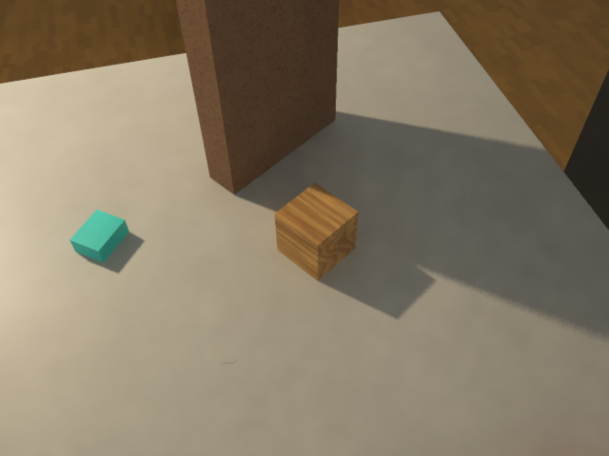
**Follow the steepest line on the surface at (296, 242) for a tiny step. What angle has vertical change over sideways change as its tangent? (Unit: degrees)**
90 deg

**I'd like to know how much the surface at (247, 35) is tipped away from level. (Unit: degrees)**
90 deg

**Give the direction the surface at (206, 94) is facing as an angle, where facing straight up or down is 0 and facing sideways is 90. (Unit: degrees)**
90 deg

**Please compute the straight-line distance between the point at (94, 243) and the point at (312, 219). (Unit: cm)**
16.7 centimetres

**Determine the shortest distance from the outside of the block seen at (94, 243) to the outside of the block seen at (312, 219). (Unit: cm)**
12.1 centimetres

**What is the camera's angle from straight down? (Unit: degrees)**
40 deg

